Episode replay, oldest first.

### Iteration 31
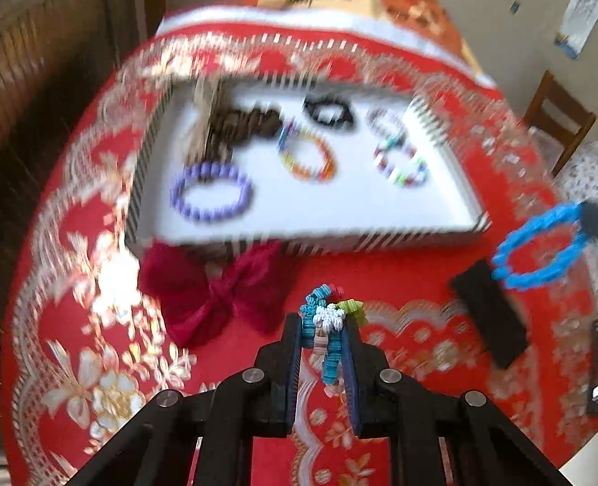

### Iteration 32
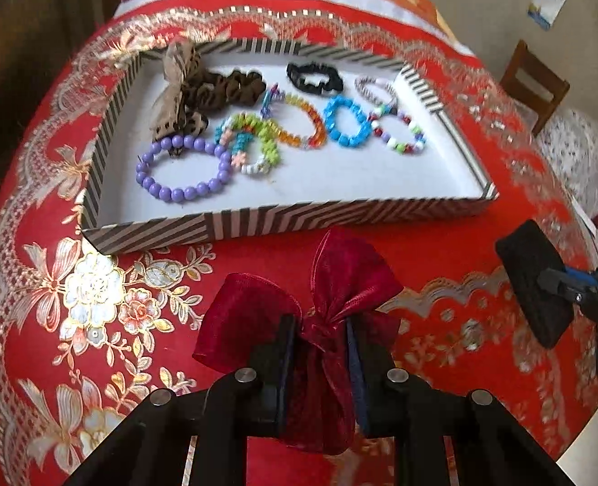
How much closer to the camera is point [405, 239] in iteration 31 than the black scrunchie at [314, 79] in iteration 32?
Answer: 0.054 m.
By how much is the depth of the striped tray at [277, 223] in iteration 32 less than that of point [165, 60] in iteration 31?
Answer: 0.164 m.
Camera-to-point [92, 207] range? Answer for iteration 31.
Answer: 0.224 m.
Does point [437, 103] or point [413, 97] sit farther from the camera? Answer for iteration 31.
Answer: Point [437, 103].
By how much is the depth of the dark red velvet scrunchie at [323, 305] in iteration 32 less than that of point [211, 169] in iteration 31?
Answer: 0.124 m.
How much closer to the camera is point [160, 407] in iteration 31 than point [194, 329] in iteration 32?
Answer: 0.091 m.
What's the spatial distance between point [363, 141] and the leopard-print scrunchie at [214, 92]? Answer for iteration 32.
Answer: 0.144 m.
